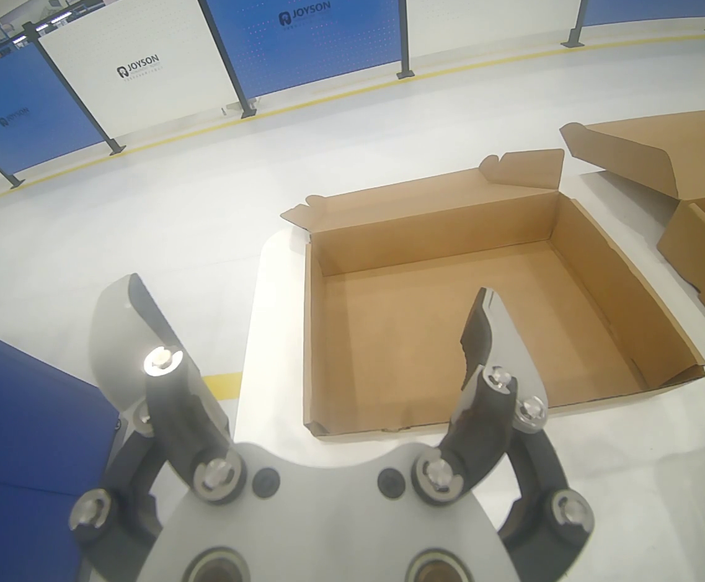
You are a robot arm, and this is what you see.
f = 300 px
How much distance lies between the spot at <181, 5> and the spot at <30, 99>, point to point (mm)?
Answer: 1857
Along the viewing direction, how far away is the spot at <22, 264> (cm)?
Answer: 190.3
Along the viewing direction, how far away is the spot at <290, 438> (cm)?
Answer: 29.7
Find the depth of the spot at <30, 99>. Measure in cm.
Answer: 232.1
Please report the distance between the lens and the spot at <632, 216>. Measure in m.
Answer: 0.403
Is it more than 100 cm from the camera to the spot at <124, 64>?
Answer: Yes.
